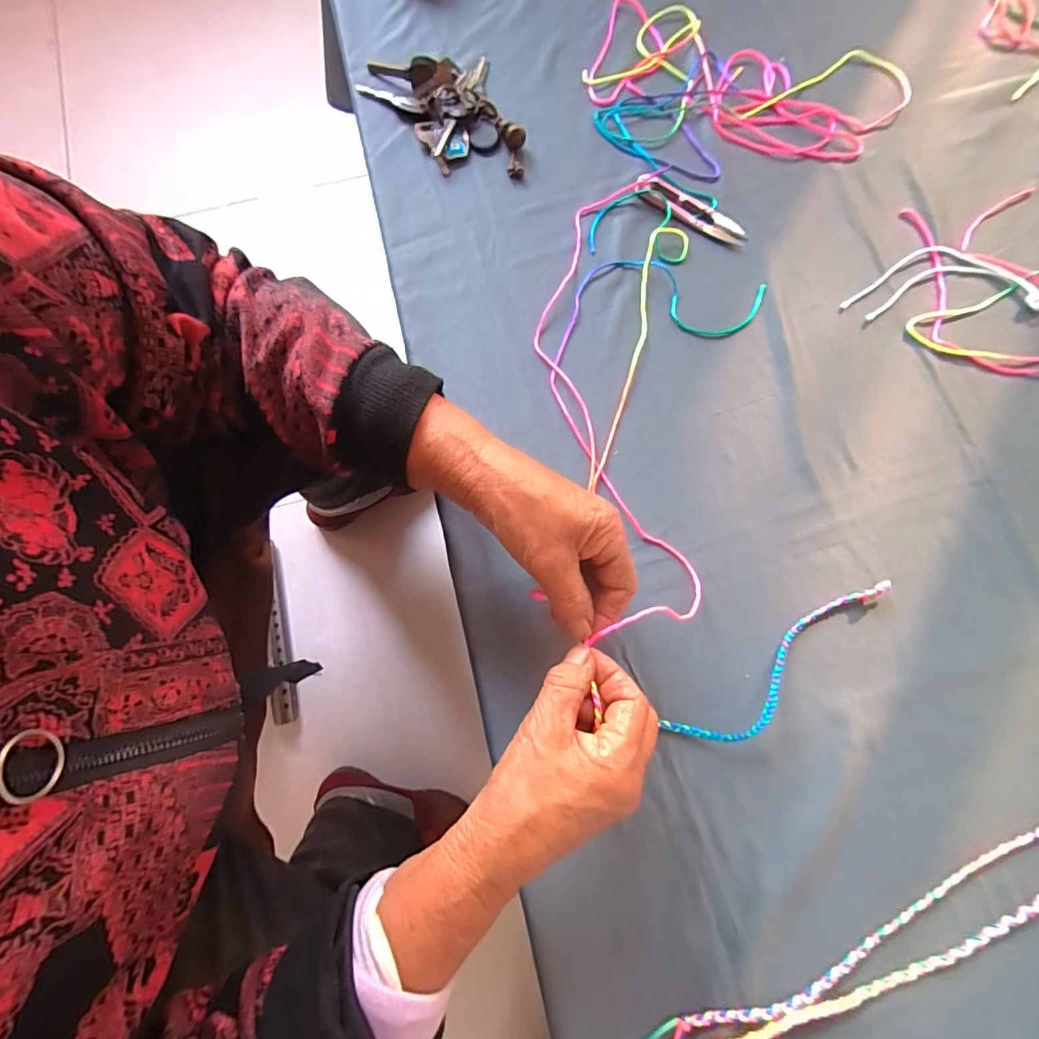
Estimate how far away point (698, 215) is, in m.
0.41
